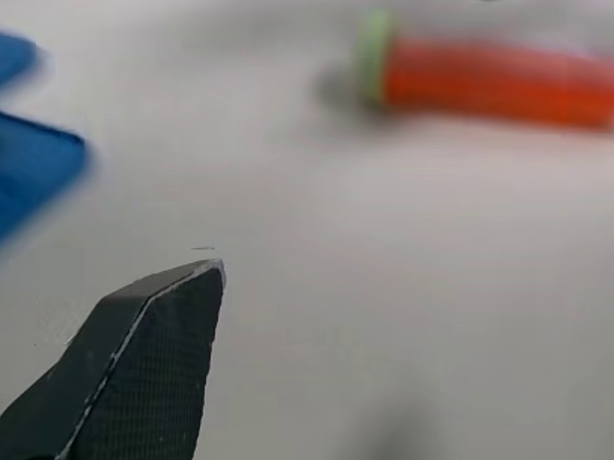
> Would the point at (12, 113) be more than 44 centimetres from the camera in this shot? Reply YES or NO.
NO
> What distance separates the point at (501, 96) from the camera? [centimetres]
About 20.9 centimetres
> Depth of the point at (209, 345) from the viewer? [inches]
About 3.8 inches
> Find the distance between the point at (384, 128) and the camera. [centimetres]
About 22.0 centimetres
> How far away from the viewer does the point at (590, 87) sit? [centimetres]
About 20.1 centimetres
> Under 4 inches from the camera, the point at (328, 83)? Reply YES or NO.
NO
